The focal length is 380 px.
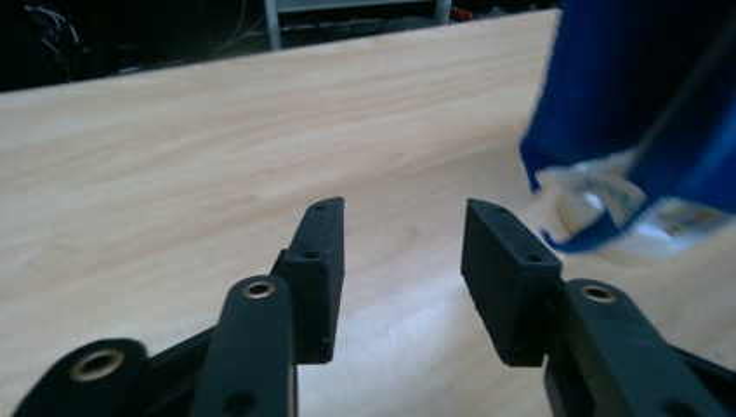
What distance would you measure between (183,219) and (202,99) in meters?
0.123

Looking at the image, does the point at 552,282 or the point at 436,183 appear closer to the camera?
the point at 552,282

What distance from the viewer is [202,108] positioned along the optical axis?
28.0 centimetres

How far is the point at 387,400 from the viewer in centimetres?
14.9

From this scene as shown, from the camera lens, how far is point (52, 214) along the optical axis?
206 mm

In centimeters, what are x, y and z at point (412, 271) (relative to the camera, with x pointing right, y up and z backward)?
(2.2, -3.2, -19.0)

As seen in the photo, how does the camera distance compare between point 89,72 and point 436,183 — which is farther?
point 89,72

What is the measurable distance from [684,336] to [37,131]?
39.6 centimetres

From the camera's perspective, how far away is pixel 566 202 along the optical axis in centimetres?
21.4

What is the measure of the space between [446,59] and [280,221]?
23.6 centimetres

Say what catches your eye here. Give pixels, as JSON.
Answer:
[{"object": "cloth", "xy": [641, 96]}]

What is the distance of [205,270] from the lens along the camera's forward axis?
0.186m

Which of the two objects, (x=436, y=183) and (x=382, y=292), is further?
(x=436, y=183)

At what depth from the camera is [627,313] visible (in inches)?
2.38

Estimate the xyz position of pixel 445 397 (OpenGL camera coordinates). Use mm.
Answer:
(31, -76, -151)

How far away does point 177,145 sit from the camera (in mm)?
250

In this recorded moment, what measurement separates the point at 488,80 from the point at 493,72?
17mm

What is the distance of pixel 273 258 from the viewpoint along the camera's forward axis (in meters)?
0.192
